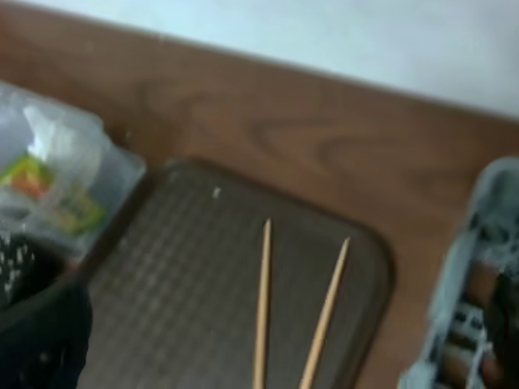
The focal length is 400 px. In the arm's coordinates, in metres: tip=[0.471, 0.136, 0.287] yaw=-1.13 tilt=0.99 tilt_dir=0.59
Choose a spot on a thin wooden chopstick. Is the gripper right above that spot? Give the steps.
Thin wooden chopstick: at (317, 346)
Where the gripper would land: (357, 381)
Gap right in the picture ≈ -0.033 m
Gap up in the picture ≈ 0.028 m
Picture right, in the arm's axes = (cos(yaw), sin(yaw)) = (cos(-1.13), sin(-1.13)) = (0.427, -0.904)
Picture up, in the arm's axes = (-sin(yaw), cos(yaw)) = (0.904, 0.427)
Move = gap right × picture right + gap up × picture up = -0.033 × (0.427, -0.904) + 0.028 × (0.904, 0.427) = (0.011, 0.042) m
Goal = tip + move = (0.471, 0.136) + (0.011, 0.042) = (0.482, 0.178) m
Length of the move = √(0.011² + 0.042²) = 0.043 m
Lined up (within 0.02 m)? 0.043 ≥ 0.02, so no
